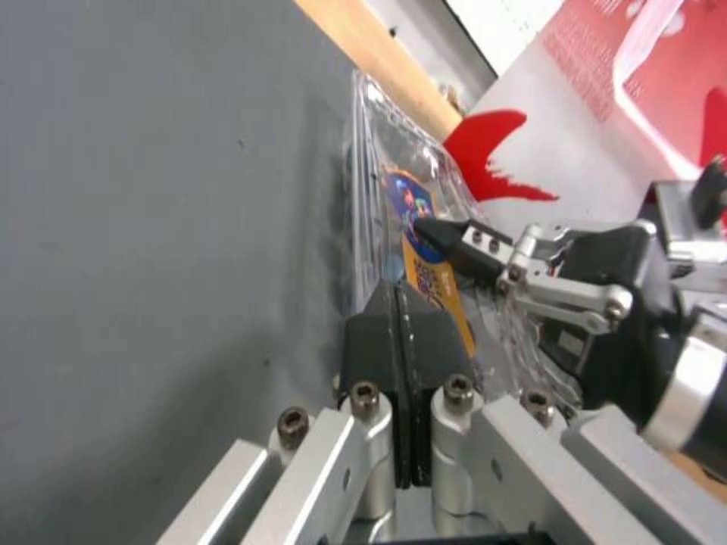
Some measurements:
I want to know how far pixel x=331, y=472 is from the camera. Give it in meters. Reply in plain English.

About 0.076 m from the camera.

Pixel x=444, y=509 or pixel x=632, y=365: which one is nearer the camera? Reply in plain English.

Pixel x=444, y=509.

Check whether the distance from the camera to pixel x=261, y=383 is below 0.07 m.

no

